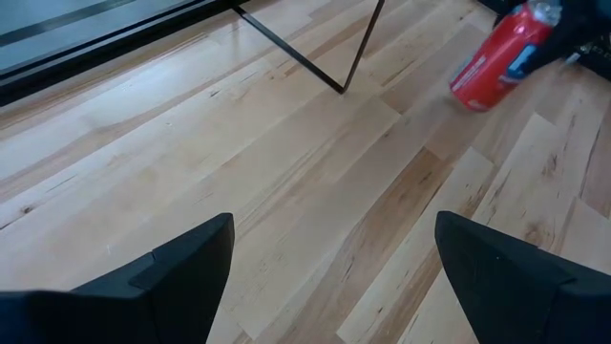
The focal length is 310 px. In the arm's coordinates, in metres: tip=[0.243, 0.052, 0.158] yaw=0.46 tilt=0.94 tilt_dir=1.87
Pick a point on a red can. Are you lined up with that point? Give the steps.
Red can: pixel (496, 62)
Spot straight below the gripper: (277, 310)
Offset right in the image ≈ 0.216 m
Offset up in the image ≈ 0.240 m
Image right, in the arm's axes = (cos(yaw), sin(yaw)) = (cos(0.46), sin(0.46)) = (0.896, 0.444)
Image up, in the arm's axes = (-sin(yaw), cos(yaw)) = (-0.444, 0.896)
Move = offset right * image right + offset up * image up = 0.216 * (0.896, 0.444) + 0.240 * (-0.444, 0.896) = (0.087, 0.311) m
Target = tip + move = (0.243, 0.052) + (0.087, 0.311) = (0.330, 0.363) m
Distance to move = sqrt(0.087^2 + 0.311^2) = 0.323 m
Lined up (within 0.02 m)? 0.323 >= 0.02, so no
